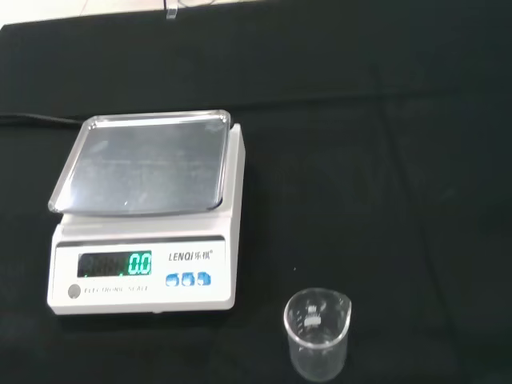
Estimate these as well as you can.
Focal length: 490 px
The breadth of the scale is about 19 cm.
